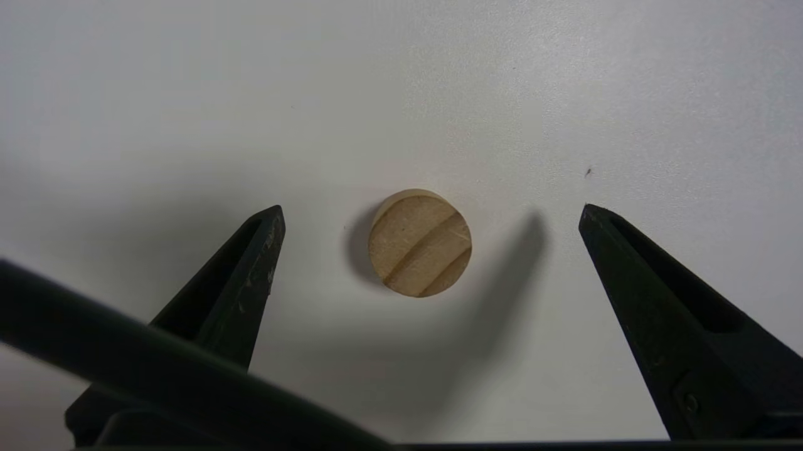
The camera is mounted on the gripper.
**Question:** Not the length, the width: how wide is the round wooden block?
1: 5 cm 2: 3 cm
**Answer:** 2

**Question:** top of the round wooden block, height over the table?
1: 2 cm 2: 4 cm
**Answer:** 1

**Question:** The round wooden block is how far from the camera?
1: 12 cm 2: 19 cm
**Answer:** 1

